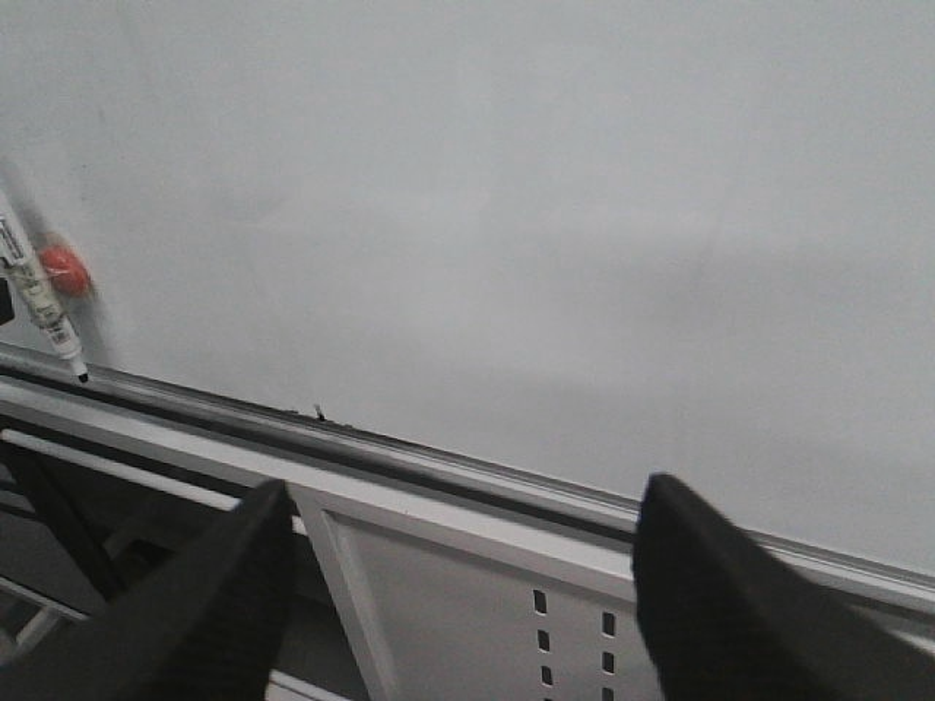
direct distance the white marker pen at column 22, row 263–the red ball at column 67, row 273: 0.8 inches
